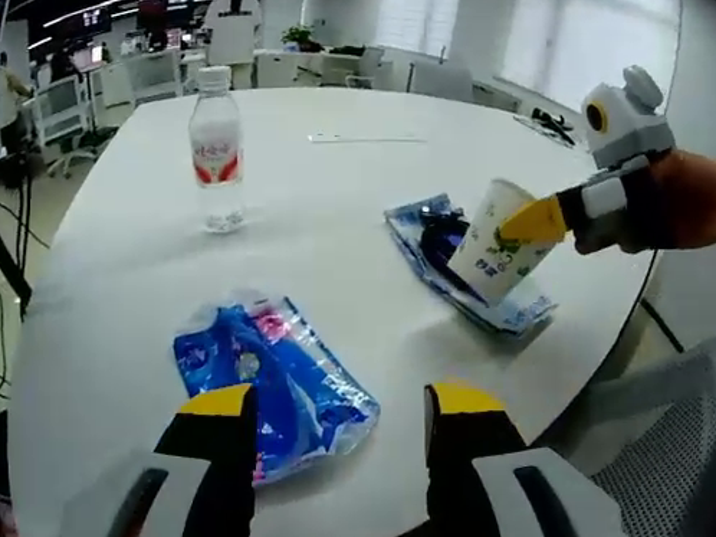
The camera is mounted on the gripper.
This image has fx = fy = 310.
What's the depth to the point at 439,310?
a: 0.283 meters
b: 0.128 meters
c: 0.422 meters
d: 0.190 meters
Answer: a
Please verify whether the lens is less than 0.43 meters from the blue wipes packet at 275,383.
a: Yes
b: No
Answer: a
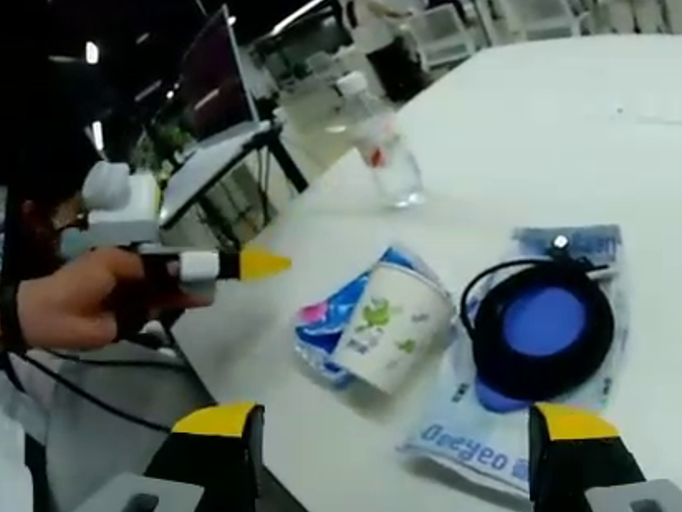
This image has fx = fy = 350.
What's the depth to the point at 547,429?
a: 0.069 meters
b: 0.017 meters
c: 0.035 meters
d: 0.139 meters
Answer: a
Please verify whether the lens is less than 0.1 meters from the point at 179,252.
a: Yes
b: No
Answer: b
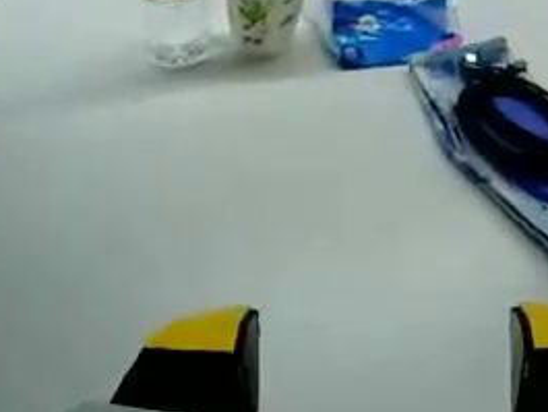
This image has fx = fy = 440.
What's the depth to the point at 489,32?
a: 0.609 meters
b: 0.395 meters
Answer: b
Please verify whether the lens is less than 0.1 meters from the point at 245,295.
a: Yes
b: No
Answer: b
